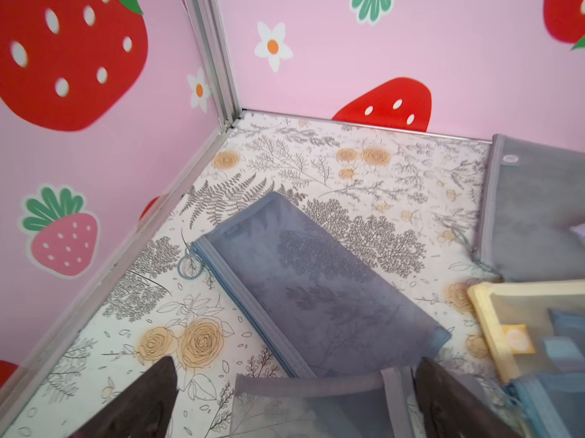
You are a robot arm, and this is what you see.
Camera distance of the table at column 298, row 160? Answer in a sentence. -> Seen from the camera, the table at column 298, row 160 lies at a depth of 13.7 in.
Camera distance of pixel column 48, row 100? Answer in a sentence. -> Seen from the camera, pixel column 48, row 100 lies at a depth of 9.9 in.
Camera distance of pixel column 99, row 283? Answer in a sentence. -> Seen from the camera, pixel column 99, row 283 lies at a depth of 10.4 in.
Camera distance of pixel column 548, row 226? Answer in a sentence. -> Seen from the camera, pixel column 548, row 226 lies at a depth of 9.6 in.
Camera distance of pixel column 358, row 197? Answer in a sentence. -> Seen from the camera, pixel column 358, row 197 lies at a depth of 11.6 in.
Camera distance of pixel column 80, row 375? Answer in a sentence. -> Seen from the camera, pixel column 80, row 375 lies at a depth of 8.0 in.
